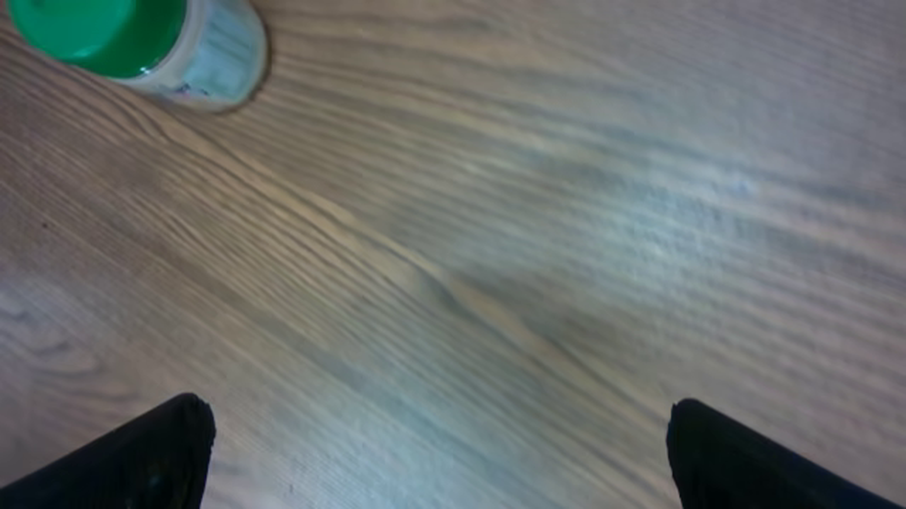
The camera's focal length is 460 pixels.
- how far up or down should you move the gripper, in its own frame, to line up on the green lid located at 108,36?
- Up 2.9in
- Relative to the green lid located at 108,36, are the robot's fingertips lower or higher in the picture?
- Lower
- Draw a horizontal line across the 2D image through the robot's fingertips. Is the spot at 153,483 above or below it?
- Below
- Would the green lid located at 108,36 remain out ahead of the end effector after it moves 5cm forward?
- Yes
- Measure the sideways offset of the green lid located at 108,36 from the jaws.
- Left 5.2in
